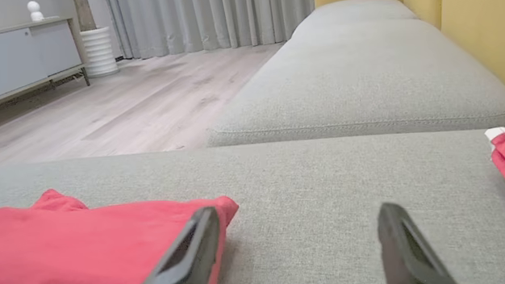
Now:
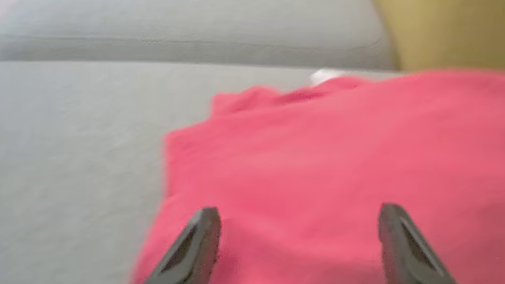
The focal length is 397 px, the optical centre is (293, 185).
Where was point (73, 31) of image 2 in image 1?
[271, 125]
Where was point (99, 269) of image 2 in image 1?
hidden
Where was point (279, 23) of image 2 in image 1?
[429, 103]
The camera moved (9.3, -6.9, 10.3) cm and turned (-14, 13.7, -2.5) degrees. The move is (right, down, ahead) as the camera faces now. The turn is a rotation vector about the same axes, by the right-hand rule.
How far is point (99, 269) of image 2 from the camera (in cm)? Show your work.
Match in image 1: hidden, so can't triangulate
Depth by eye ≈ 18.8 cm
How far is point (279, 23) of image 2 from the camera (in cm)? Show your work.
Match in image 1: (429, 103)
Lens distortion: small
Corrected for the turn = (429, 103) rotated by (14, -13.7, 2.5) degrees = (341, 6)
Parallax in x = 341 - 279 = 62 px
Pixels from centre = 341 - 293 = 48 px
Depth = (focal length · move right - pixels from centre · move ahead) / parallax = (397 · 9.3 - 48 · 10.3) / 62 = (3692.1 - 494.4) / 62 = 3197.7 / 62 = 51.6 cm
